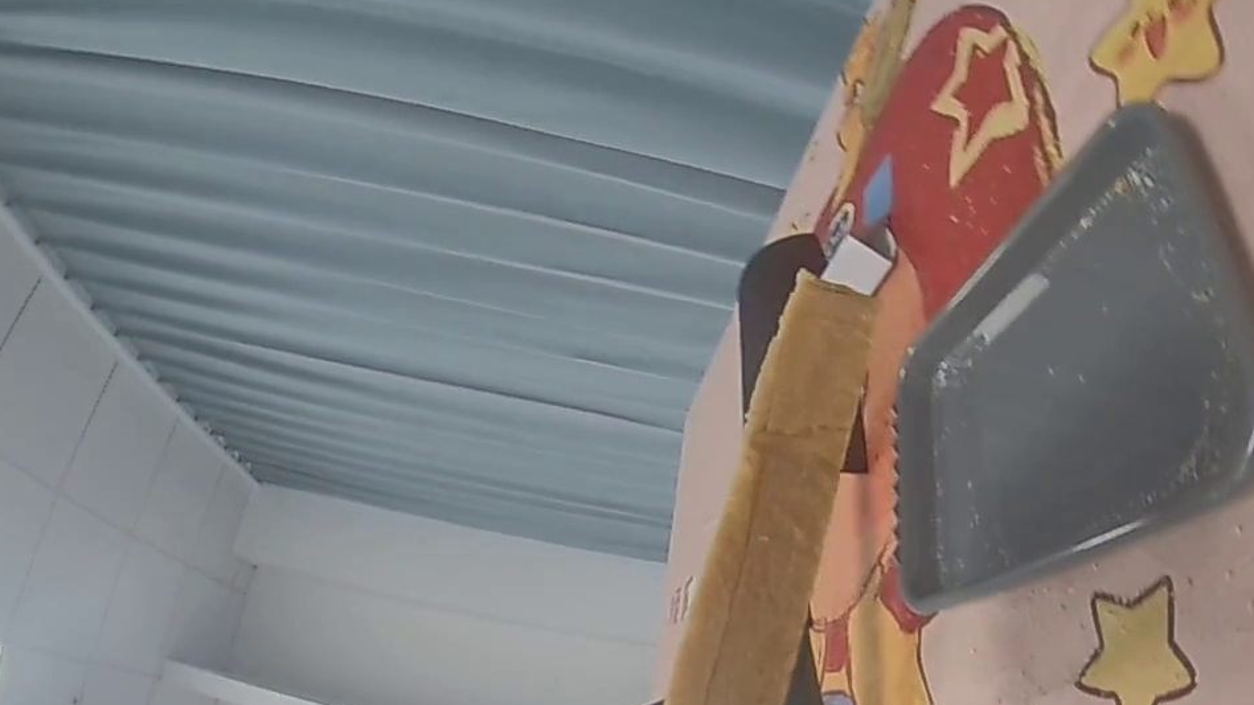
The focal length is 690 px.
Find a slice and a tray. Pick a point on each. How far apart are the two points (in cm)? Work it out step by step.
Slice: at (771, 535), depth ≈ 8.4 cm
Tray: at (1087, 368), depth ≈ 17.6 cm
Gap in the image plane ≈ 9.9 cm
Depth gap = 17.6 − 8.4 = 9.2 cm
Distance = √(gap in the image plane² + depth gap²) = √(9.9² + 9.2²) = 13.5 cm
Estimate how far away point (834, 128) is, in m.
0.503
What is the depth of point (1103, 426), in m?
0.166
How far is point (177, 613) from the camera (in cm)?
281.8
